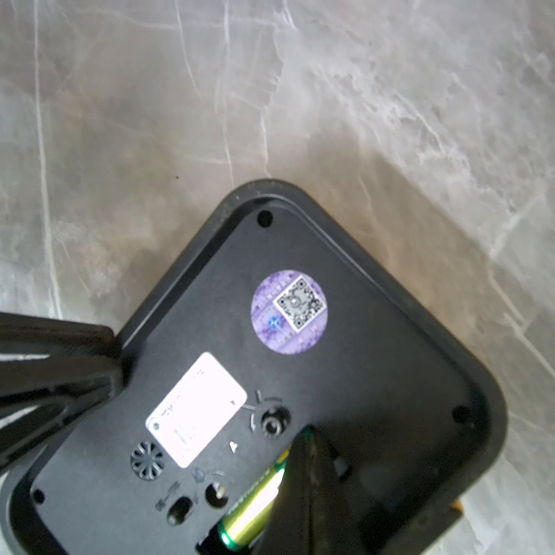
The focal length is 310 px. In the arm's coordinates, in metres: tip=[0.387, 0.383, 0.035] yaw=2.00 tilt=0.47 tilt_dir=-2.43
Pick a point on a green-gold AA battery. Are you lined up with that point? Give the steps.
Green-gold AA battery: pixel (253, 504)
Going straight down, the gripper lands at: (319, 406)
Gap right in the image ~ -0.017 m
Gap up in the image ~ -0.018 m
Image right, in the arm's axes = (cos(yaw), sin(yaw)) = (cos(2.00), sin(2.00)) = (-0.416, 0.909)
Image up, in the arm's axes = (-sin(yaw), cos(yaw)) = (-0.909, -0.416)
Move = gap right * image right + gap up * image up = -0.017 * (-0.416, 0.909) + (-0.018) * (-0.909, -0.416) = (0.023, -0.008) m
Goal = tip + move = (0.387, 0.383) + (0.023, -0.008) = (0.410, 0.375) m
Length of the move = sqrt(0.023**2 + (-0.008)**2) = 0.024 m
Lined up (within 0.02 m)? 0.024 >= 0.02, so no
